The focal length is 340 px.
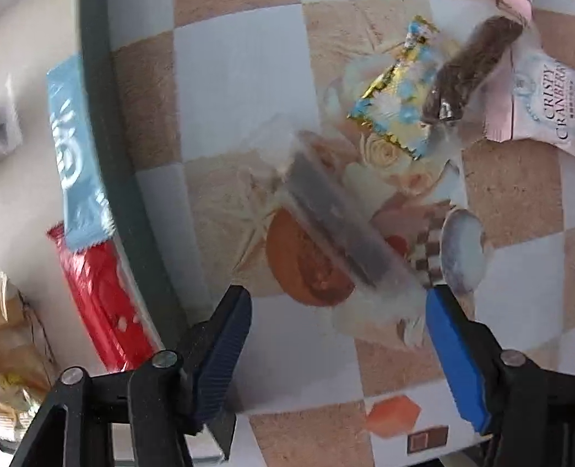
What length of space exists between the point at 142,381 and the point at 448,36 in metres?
0.178

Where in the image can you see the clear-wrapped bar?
(341, 227)

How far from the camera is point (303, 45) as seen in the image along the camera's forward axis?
0.134 m

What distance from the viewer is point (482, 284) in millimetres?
145

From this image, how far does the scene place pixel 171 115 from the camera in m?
0.141

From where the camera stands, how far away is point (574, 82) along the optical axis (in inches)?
4.73

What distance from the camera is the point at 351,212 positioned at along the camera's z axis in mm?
143

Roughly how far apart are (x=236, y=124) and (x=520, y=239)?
0.482 feet

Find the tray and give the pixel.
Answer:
(96,51)

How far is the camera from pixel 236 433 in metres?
0.162

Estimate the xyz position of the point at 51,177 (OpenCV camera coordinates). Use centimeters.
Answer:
(-12.4, -2.6, 14.4)

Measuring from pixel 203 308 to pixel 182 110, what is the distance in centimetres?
8.9

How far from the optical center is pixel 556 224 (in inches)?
5.47

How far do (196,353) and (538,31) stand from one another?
0.703 feet

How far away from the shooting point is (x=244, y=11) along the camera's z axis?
0.133 m

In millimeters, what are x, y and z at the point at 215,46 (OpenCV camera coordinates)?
(-36, -83, 136)
